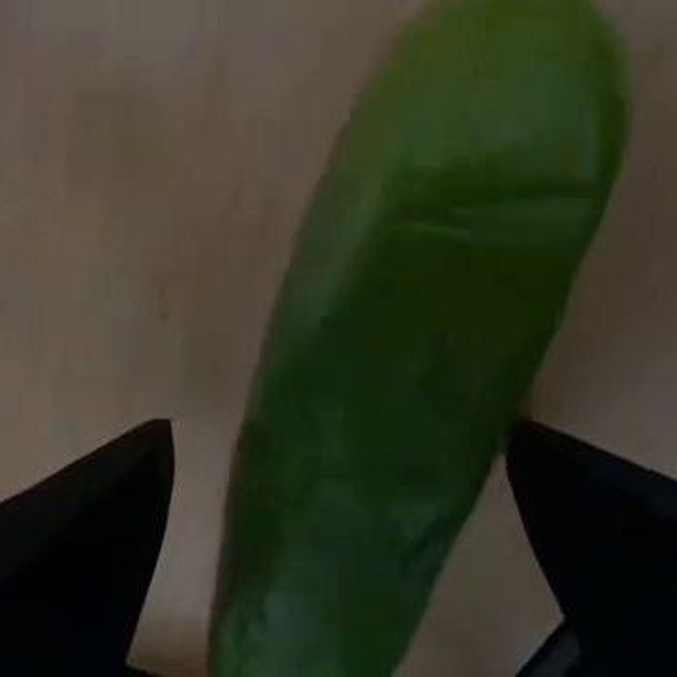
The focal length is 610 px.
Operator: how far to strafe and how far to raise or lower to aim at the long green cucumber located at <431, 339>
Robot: Right by 1.2 cm, then up by 2.2 cm.
